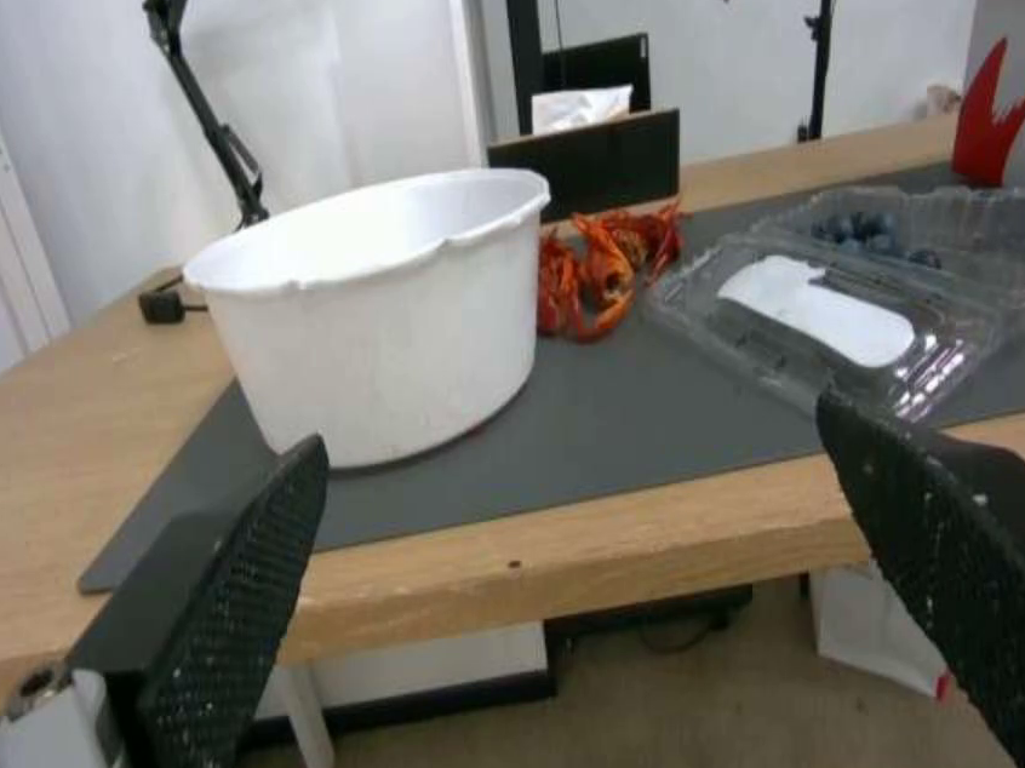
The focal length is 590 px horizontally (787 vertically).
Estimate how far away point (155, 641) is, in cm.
6.7
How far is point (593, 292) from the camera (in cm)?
47.4
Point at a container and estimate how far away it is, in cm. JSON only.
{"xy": [372, 311], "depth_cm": 28.8}
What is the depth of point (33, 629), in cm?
27.7
